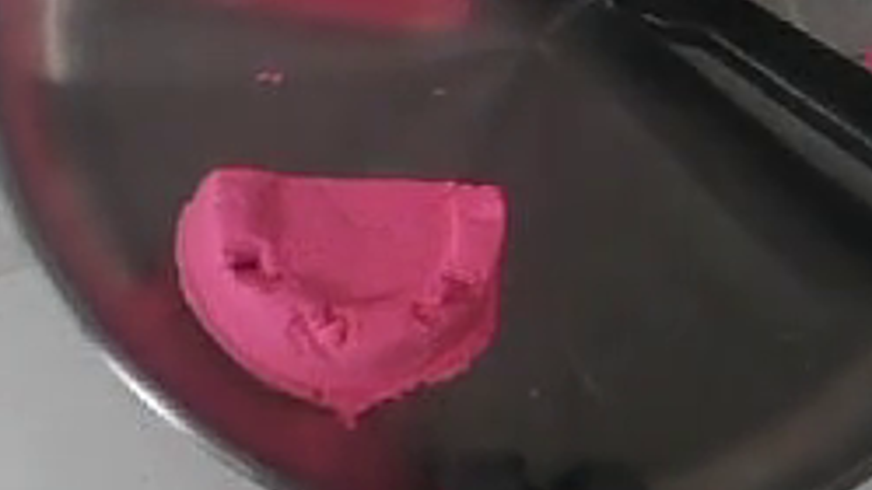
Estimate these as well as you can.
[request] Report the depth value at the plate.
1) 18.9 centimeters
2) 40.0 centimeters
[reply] 2) 40.0 centimeters
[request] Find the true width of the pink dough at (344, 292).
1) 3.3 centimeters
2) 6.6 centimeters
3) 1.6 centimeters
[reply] 2) 6.6 centimeters
